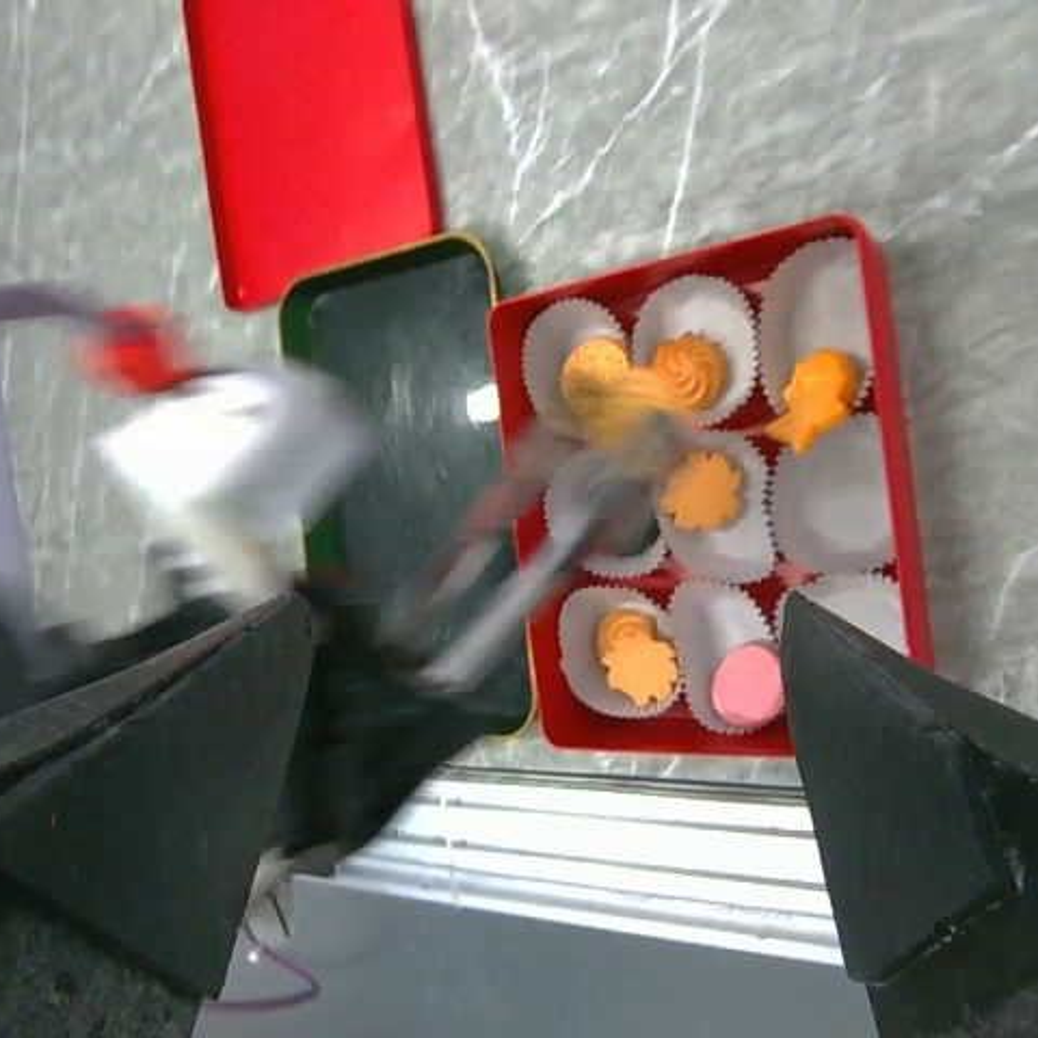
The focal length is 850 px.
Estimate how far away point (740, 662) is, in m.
0.460
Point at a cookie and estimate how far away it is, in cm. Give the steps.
Position in the image: (703, 489)
Edge pixels: (701, 453), (701, 530)
Span in pixels = 530 - 453 = 77 px
Actual span ≈ 4.2 cm
Distance from the camera = focal length · actual span / span in pixels = 850 · 4.2 / 77 = 46.4 cm
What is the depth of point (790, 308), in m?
0.435
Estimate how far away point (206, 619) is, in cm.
25.0
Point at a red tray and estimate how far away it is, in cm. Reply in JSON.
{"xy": [894, 433], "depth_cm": 39.0}
